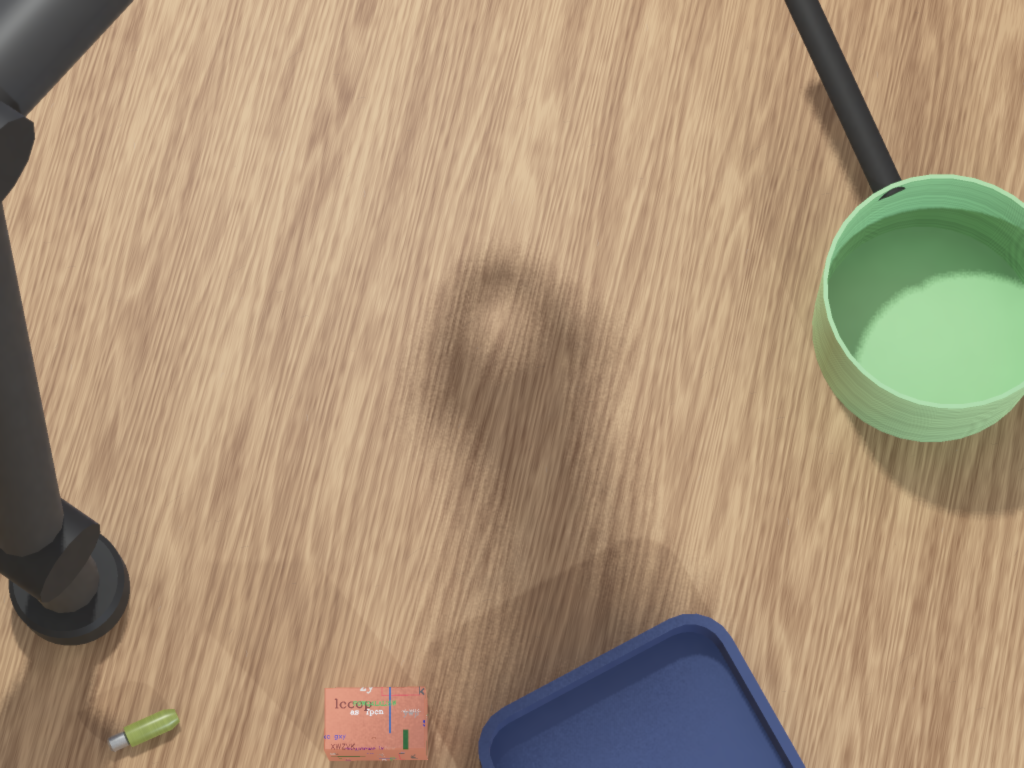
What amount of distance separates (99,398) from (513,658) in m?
0.352

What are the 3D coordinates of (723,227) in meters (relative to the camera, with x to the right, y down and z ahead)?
(0.155, -0.114, 1.889)

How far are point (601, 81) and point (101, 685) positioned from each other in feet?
1.880

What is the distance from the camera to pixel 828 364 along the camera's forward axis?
1822mm

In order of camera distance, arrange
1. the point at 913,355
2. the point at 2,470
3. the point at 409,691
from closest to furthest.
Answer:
the point at 2,470
the point at 409,691
the point at 913,355

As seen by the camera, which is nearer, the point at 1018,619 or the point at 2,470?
the point at 2,470

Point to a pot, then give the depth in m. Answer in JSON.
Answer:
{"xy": [916, 282], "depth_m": 1.872}

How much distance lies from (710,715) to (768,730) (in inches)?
1.67

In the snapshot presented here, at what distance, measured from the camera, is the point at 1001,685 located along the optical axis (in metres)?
1.791

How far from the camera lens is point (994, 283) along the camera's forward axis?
1.871m

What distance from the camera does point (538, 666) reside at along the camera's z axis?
1796mm

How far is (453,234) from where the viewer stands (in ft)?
6.194

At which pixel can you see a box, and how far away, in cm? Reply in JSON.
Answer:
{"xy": [376, 723], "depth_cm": 173.5}

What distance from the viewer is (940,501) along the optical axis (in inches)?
72.01

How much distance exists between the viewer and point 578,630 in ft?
5.917

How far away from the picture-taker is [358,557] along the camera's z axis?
1.819 meters

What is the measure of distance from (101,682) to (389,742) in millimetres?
215

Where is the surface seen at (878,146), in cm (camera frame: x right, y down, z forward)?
(25.5, -16.5, 180.0)

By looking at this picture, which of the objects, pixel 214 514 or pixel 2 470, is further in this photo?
pixel 214 514
